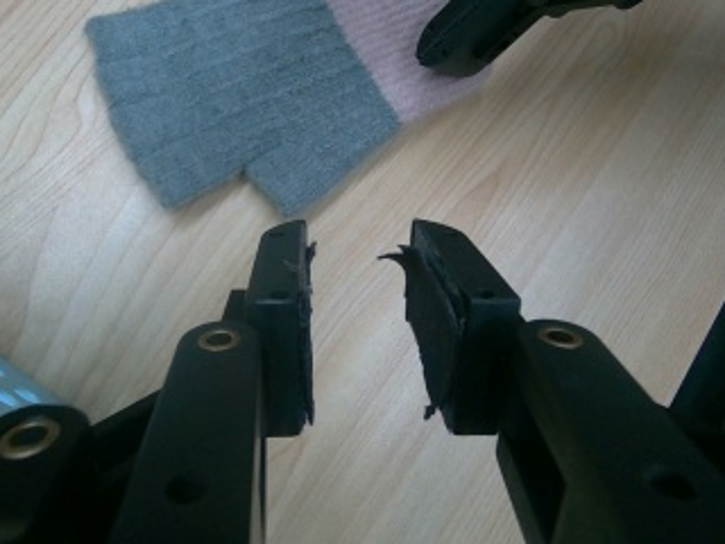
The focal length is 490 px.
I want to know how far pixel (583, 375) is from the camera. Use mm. About 69 mm.
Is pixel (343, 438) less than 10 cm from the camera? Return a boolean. False
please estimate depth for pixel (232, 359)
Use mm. About 72 mm.
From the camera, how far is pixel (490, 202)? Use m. About 0.226 m.
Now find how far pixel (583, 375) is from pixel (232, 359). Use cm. About 4.9 cm.
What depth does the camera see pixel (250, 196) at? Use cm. About 20.5 cm.
